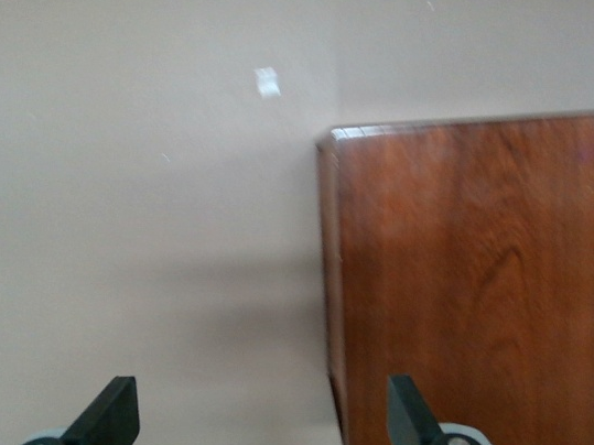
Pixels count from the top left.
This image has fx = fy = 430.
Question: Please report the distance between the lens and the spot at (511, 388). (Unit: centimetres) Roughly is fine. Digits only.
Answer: 41

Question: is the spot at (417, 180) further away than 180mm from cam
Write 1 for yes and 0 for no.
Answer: 1

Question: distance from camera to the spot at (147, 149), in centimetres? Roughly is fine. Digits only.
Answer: 56

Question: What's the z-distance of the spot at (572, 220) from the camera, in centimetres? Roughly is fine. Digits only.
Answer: 39

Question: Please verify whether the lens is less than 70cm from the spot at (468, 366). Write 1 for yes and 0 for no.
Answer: 1

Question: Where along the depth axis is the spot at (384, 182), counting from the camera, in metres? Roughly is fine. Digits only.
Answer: 0.37

